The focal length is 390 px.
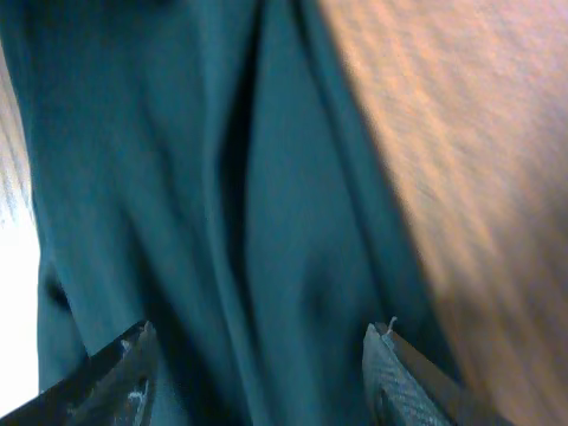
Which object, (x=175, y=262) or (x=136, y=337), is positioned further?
(x=175, y=262)

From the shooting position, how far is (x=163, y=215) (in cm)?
17.4

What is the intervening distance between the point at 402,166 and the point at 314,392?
0.106 m

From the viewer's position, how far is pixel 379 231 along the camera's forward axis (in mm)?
169

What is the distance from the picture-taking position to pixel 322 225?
17.0cm

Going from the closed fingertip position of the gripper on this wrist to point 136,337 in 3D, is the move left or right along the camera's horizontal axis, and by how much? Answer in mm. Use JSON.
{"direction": "left", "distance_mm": 26}

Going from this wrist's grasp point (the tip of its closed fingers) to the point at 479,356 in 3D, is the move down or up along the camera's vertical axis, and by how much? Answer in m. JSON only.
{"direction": "down", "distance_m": 0.026}

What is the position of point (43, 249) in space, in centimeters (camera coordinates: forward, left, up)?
(17.8, 11.7, -1.8)

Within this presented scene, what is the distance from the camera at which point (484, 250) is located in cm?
17.2

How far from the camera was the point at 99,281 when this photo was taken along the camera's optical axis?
167 millimetres

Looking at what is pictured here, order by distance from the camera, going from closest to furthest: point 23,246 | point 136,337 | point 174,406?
1. point 136,337
2. point 174,406
3. point 23,246

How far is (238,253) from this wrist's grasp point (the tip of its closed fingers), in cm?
7.8

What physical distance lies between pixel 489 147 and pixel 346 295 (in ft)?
0.307

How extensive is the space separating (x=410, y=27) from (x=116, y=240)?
6.73 inches

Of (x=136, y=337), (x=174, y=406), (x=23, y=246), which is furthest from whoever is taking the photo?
(x=23, y=246)

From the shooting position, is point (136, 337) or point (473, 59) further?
point (473, 59)

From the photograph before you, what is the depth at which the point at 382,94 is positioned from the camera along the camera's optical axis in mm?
183

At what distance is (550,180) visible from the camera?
0.175m

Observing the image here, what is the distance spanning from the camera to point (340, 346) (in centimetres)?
16.2

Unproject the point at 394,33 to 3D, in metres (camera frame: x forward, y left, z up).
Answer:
(0.187, -0.053, 0.086)

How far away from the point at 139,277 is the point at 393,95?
144 millimetres

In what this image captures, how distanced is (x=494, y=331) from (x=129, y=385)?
0.497 feet

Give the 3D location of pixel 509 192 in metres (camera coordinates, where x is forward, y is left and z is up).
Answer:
(0.175, -0.099, 0.009)

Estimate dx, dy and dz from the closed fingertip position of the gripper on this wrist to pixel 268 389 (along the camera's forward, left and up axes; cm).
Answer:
(6.6, 0.1, -4.0)

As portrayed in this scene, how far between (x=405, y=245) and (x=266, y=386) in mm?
84

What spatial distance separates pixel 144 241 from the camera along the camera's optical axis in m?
0.171
